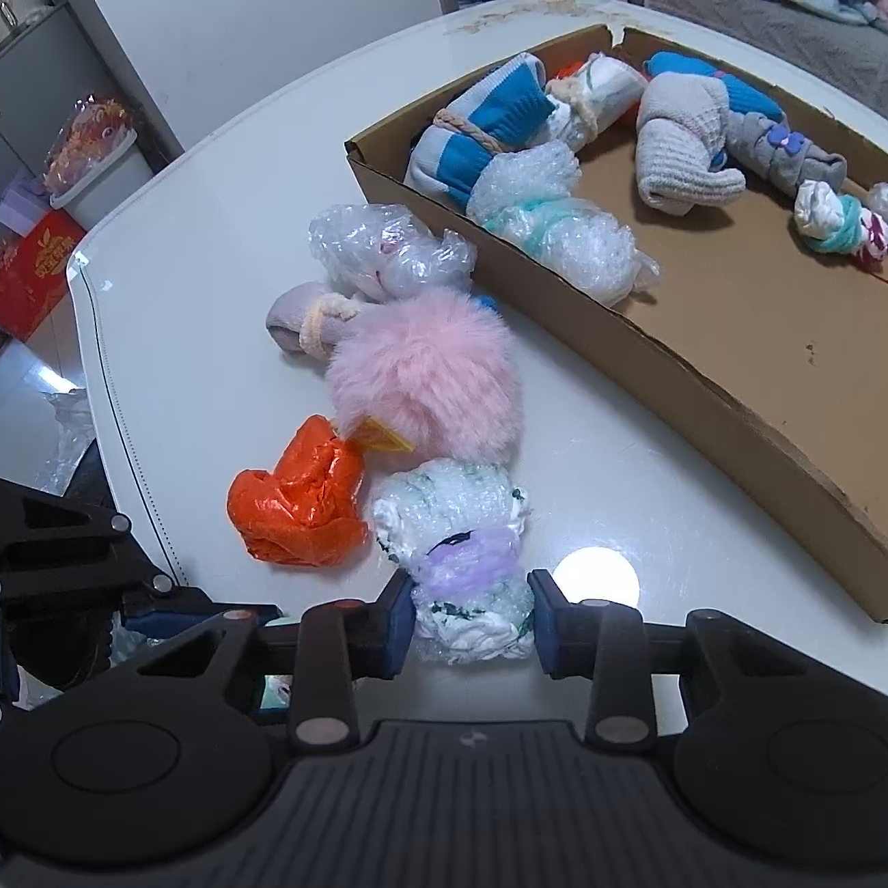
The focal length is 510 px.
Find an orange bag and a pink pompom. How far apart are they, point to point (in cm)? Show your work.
Orange bag: pixel (295, 513), depth ≈ 13.8 cm
Pink pompom: pixel (432, 371), depth ≈ 13.4 cm
Difference across the image ≈ 5.6 cm
Depth difference = 13.8 - 13.4 = 0.4 cm
Distance = sqrt(difference across the image^2 + depth difference^2) = sqrt(5.6^2 + 0.4^2) = 5.6 cm
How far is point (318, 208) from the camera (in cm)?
23.7
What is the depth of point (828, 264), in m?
0.183
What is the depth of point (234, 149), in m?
0.287
